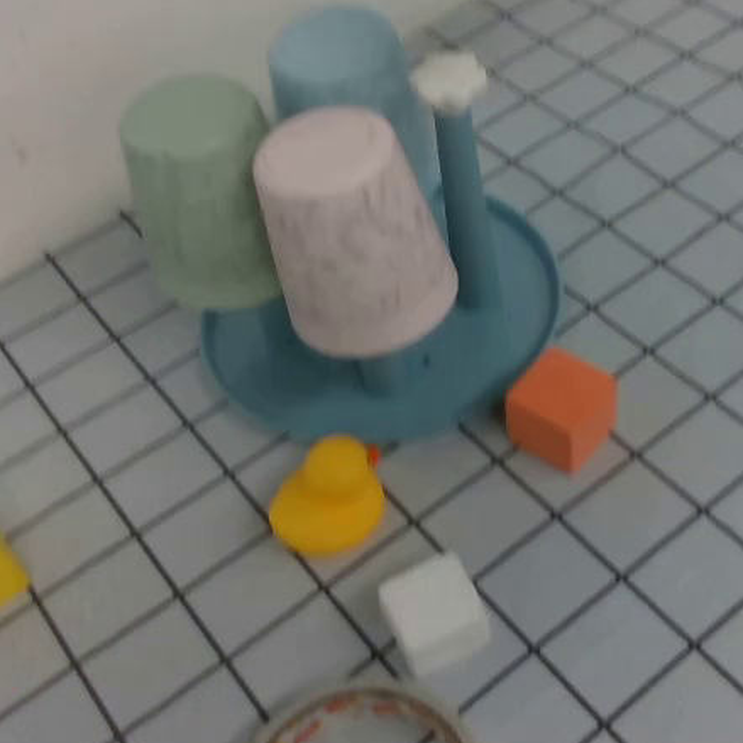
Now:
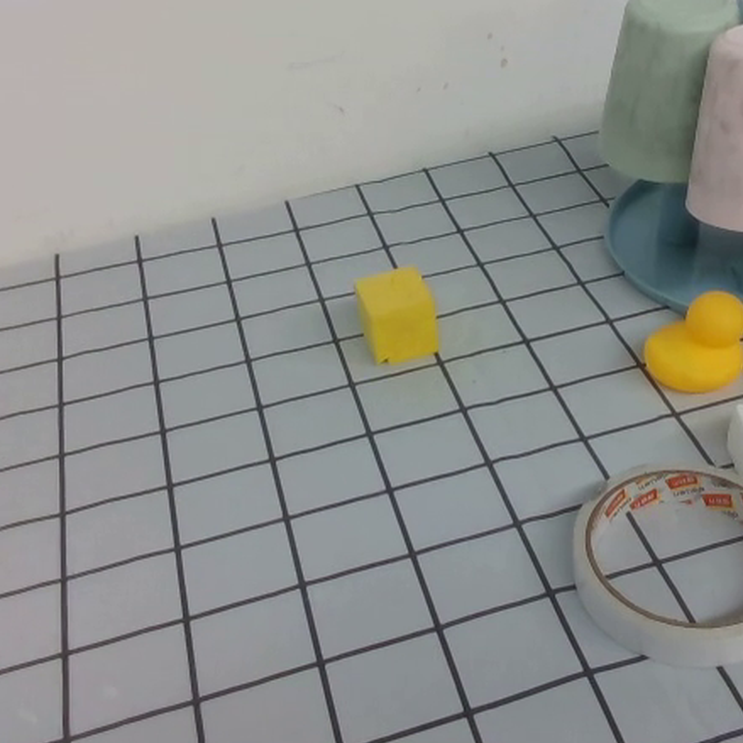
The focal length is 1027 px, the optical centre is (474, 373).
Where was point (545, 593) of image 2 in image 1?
out of view
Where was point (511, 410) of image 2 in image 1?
[135, 646]
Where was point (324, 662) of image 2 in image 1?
out of view
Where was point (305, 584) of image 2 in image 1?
out of view
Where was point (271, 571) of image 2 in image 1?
out of view
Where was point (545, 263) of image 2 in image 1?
[142, 406]
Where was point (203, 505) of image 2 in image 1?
out of view
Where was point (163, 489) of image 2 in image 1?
out of view
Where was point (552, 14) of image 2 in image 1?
[64, 85]
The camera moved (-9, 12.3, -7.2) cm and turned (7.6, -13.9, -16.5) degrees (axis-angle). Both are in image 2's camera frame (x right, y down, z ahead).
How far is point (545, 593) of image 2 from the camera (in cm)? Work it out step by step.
Same point in image 1: out of view, so can't triangulate
Depth ≈ 42.4 cm
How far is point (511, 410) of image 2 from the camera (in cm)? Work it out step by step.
Same point in image 1: (135, 646)
Lens distortion: small
Without the rotation = (135, 646) rotated by (-7.6, 13.9, 16.5) degrees = (305, 704)
Parallax in y = 704 − 410 = 294 px
Pixels from centre = 704 − 373 = 331 px
Depth = (focal length × move down − pixels from centre × move ahead) ÷ parallax = (1027 × 12.3 − 331 × (-7.2)) ÷ 294 = (12632.1 − (-2383.2)) ÷ 294 = 15015.3 ÷ 294 = 51.1 cm
